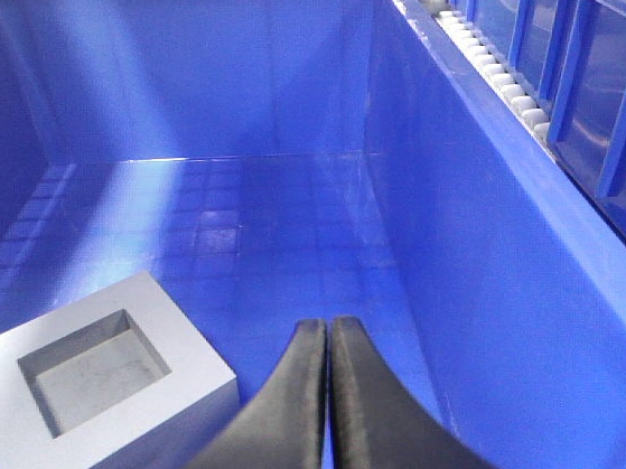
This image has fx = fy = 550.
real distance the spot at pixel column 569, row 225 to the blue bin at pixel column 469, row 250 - 8.0 cm
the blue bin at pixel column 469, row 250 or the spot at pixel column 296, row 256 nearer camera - the blue bin at pixel column 469, row 250
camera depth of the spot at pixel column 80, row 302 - 28.0 cm
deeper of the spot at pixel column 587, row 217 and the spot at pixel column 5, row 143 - the spot at pixel column 5, row 143
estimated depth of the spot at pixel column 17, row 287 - 40.5 cm
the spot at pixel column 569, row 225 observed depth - 17.8 cm
